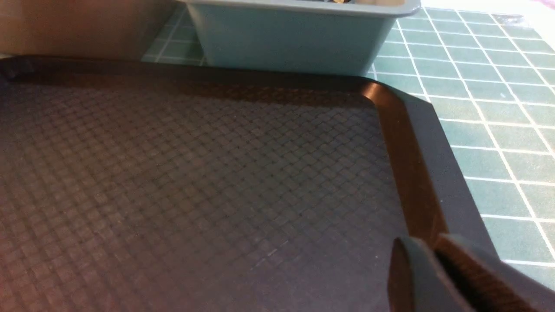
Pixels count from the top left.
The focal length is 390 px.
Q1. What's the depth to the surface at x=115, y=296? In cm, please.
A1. 22.4

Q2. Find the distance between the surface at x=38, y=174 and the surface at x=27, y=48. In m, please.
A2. 0.193

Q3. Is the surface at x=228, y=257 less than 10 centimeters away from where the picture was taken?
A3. No.

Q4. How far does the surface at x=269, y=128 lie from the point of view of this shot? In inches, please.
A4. 13.6

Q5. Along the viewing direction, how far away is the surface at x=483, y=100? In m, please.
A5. 0.402

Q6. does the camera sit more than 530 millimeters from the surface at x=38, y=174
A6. No.

